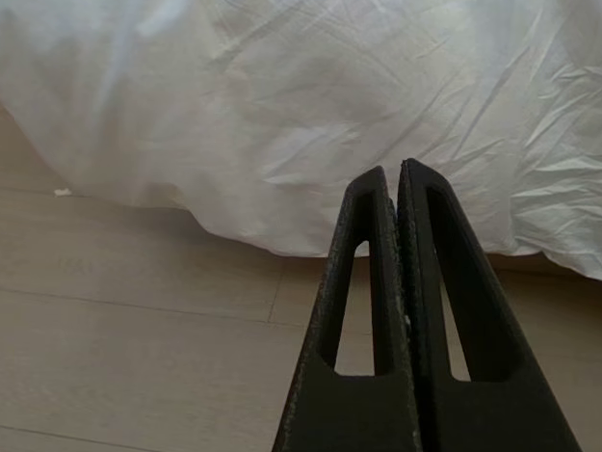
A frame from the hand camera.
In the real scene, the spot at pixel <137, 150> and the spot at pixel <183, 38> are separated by 0.146 metres, point to point.
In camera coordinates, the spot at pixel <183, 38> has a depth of 0.589 metres.
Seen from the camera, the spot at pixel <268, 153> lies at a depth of 0.645 metres.
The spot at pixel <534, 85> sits 0.529 metres from the camera.
